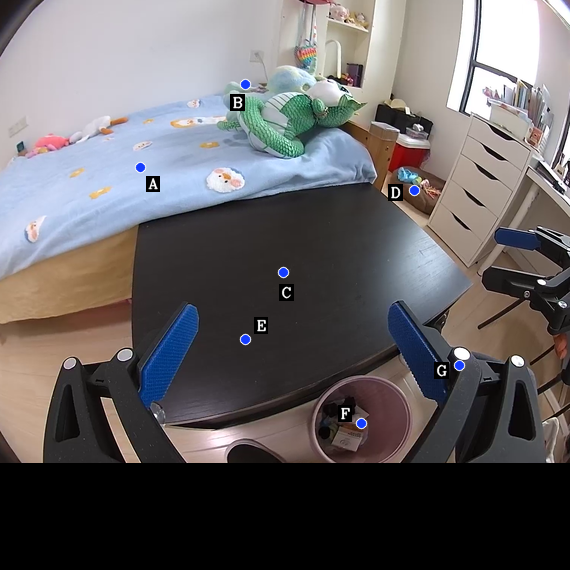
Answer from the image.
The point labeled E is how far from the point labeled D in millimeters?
1356 mm.
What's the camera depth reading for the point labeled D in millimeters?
1250 mm.
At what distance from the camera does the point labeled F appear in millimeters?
412 mm.
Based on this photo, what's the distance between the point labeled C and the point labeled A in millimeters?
536 mm.
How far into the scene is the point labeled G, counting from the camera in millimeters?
53 mm.
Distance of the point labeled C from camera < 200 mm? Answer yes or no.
No.
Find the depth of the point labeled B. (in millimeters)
1295 mm.
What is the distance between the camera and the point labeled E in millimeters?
268 mm.
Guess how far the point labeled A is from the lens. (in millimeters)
566 mm.
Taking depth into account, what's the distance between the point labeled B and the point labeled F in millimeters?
1769 mm.
